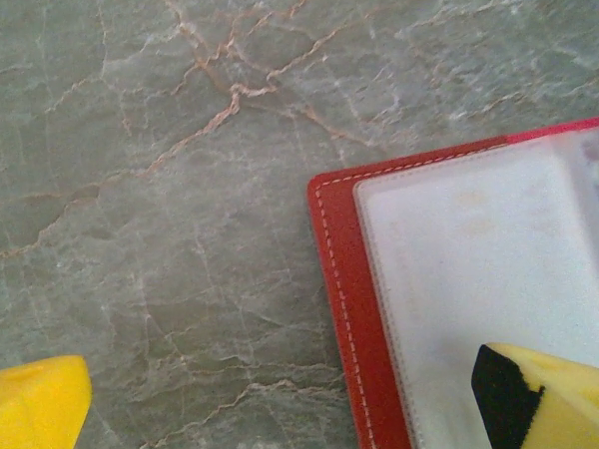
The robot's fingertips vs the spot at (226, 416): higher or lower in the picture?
higher
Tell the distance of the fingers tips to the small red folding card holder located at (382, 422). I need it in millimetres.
40 mm
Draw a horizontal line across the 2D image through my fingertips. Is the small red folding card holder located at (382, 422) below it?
yes
